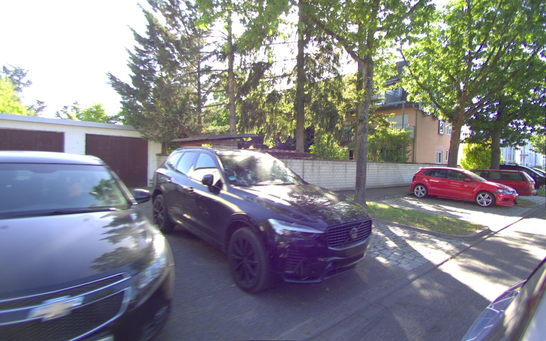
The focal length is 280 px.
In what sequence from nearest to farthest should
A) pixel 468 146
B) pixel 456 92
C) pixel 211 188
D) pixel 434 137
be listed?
pixel 211 188 < pixel 456 92 < pixel 434 137 < pixel 468 146

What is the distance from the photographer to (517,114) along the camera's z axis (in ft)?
60.7

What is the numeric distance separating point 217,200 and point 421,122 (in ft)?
86.5

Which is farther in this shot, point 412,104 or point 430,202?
point 412,104

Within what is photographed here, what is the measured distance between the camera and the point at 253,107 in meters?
13.5

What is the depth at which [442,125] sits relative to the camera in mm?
29133

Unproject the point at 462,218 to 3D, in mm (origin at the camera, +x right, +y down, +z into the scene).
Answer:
(5389, 1373, 7884)

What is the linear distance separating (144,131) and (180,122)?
5.07ft

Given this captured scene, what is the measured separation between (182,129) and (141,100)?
1951 mm

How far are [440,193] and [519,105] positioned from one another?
46.3 feet

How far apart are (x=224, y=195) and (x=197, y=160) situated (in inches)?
50.2

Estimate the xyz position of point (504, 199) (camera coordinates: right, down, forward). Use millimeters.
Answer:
(8930, 1181, 10723)

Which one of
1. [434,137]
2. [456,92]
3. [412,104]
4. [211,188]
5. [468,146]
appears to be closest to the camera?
[211,188]

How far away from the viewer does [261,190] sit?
364 centimetres

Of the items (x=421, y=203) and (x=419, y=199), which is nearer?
(x=421, y=203)

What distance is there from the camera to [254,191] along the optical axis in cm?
358

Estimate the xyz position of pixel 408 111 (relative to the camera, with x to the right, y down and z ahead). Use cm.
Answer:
(1282, -492, 2598)

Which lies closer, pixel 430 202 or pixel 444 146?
pixel 430 202

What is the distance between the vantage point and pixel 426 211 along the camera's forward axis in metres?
8.55

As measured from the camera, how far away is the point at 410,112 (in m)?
25.8

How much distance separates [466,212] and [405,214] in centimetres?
298

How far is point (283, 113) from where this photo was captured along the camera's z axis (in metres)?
14.2

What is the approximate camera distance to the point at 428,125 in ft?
87.6
